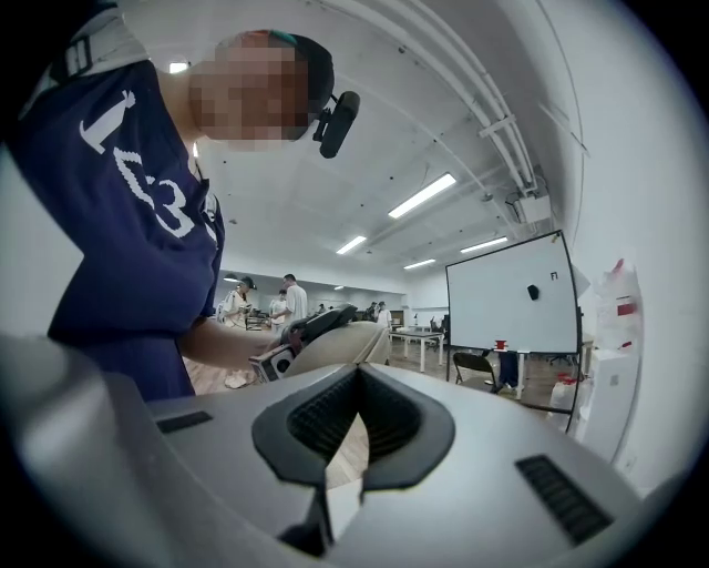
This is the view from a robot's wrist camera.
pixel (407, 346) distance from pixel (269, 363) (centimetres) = 482
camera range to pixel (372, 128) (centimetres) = 193
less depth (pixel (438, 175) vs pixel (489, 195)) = pixel (489, 195)
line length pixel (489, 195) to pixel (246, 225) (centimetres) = 607
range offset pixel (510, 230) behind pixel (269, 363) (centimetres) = 316
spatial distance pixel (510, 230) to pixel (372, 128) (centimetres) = 404
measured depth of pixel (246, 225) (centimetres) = 459
